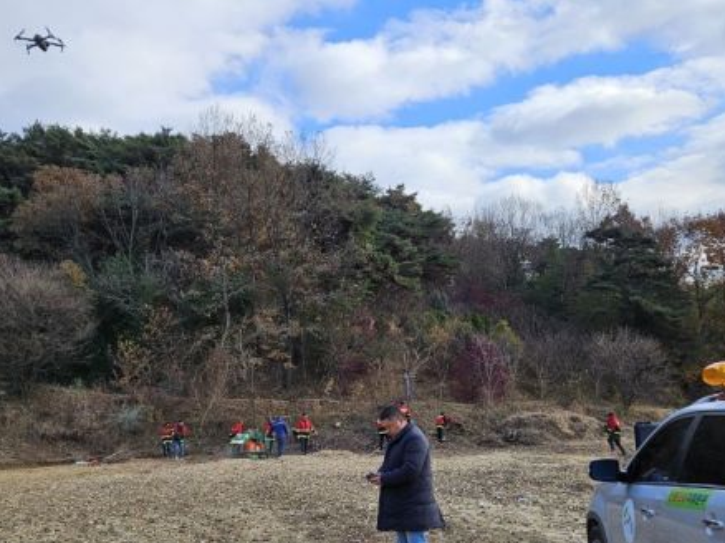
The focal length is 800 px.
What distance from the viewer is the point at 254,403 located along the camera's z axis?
87.0ft

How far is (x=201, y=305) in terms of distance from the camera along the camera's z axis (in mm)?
28905

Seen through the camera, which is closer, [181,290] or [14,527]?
[14,527]

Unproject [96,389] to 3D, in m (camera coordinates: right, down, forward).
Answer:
(-9.07, 4.04, 26.63)

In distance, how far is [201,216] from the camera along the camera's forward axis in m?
32.2

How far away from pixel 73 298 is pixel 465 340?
17.1 m

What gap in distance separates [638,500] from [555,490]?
26.9ft

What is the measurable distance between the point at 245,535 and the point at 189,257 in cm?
2167

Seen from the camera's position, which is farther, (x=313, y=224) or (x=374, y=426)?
(x=313, y=224)

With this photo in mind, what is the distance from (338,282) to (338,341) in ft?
7.88

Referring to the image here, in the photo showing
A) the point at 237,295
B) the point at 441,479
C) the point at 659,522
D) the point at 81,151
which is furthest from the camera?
the point at 81,151

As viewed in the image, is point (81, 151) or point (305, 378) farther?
point (81, 151)

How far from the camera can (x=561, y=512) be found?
10.7m

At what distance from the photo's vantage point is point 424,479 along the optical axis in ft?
20.4

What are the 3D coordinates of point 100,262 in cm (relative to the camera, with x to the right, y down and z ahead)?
(-1137, -39, 3416)

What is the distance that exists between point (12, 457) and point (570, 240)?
4427 centimetres

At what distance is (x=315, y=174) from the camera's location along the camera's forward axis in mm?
34505

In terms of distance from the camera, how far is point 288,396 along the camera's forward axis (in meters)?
28.6

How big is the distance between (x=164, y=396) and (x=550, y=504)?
684 inches

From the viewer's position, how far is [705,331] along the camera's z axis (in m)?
41.9

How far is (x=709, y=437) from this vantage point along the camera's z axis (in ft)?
14.7

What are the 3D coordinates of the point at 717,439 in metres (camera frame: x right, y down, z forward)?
(1.91, 0.91, 4.37)

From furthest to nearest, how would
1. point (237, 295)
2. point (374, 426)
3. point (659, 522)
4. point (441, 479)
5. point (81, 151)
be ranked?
point (81, 151), point (237, 295), point (374, 426), point (441, 479), point (659, 522)
